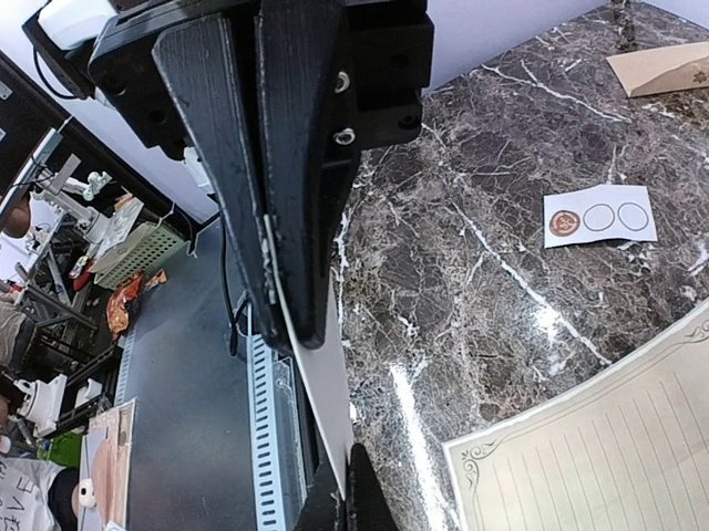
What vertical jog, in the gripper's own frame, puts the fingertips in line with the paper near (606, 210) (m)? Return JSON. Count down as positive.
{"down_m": -0.007}

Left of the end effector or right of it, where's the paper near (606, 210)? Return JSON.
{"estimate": "right"}

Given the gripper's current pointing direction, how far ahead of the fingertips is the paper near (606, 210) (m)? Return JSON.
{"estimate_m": 0.231}

